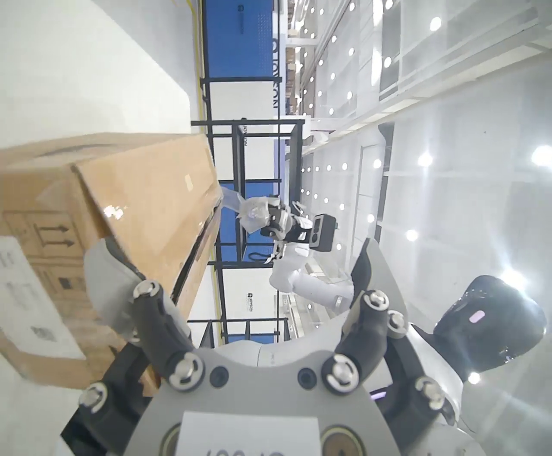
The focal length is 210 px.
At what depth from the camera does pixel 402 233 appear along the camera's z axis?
430.8cm

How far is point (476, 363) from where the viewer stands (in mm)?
432

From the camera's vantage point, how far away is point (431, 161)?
3.668 meters

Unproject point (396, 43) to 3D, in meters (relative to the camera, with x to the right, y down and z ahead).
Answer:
(2.504, -3.547, 3.591)

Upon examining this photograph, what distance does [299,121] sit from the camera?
3.337 feet

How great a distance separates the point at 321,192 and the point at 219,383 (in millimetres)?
6574

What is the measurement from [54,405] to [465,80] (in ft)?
17.255

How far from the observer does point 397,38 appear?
353.1cm

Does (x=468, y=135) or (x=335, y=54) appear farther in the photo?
(x=335, y=54)

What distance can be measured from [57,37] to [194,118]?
273.2cm

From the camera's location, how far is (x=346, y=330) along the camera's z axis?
0.079 meters

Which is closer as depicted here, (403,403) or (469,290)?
(403,403)

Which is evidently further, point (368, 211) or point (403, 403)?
point (368, 211)

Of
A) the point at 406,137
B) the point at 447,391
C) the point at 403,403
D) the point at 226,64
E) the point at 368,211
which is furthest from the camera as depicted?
the point at 368,211

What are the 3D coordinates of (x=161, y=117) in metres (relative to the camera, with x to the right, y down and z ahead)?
(-0.269, -0.300, 0.529)

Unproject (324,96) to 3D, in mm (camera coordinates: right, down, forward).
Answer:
(1585, -3539, 5313)

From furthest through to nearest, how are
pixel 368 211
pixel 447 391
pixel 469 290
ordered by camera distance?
pixel 368 211, pixel 469 290, pixel 447 391

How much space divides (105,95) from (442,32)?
4988 millimetres

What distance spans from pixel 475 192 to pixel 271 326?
13.103 feet

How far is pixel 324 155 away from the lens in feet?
20.366

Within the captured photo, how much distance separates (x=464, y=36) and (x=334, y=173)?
3.699 meters

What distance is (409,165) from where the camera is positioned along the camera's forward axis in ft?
13.423

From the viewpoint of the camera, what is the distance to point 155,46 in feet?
5.279
